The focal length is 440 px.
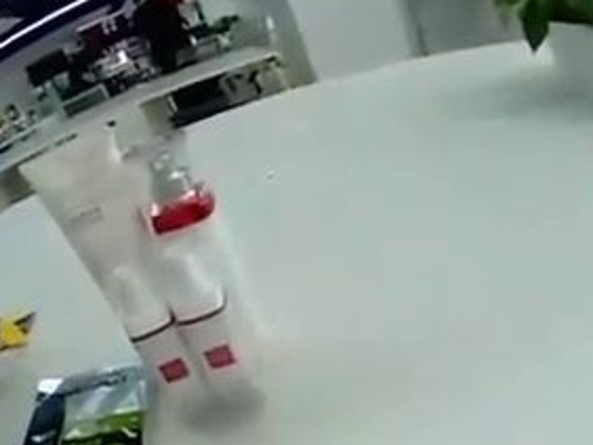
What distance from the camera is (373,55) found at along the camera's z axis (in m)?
2.716

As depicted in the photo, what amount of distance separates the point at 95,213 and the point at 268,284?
0.590 feet

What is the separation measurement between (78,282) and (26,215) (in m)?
0.554

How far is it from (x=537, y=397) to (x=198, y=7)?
5748 mm

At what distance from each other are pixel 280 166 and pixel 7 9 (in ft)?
17.030

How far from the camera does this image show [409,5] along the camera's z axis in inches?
120.46

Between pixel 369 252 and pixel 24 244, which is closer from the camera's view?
pixel 369 252

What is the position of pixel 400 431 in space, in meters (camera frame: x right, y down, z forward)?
(0.063, 0.110, 0.222)

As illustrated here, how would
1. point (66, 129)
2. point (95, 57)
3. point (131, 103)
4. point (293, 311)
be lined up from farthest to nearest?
point (95, 57) > point (66, 129) > point (131, 103) > point (293, 311)

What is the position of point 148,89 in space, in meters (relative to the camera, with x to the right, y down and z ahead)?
(-0.951, -0.949, 2.823)

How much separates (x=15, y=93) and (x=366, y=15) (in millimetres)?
4328

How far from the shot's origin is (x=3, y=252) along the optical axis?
28.17 inches

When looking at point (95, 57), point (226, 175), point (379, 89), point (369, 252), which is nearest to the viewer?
point (369, 252)

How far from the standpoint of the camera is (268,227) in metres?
0.477

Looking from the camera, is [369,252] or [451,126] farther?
[451,126]

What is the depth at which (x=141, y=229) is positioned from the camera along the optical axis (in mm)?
252

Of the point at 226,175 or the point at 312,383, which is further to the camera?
the point at 226,175

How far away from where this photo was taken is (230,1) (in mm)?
5139

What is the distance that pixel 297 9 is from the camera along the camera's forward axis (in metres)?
2.489

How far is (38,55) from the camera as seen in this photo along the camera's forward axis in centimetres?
450.2

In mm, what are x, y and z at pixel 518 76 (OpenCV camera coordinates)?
(484, -324, 819)

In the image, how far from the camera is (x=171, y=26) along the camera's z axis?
361.8cm

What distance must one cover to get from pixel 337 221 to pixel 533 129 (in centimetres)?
35.2
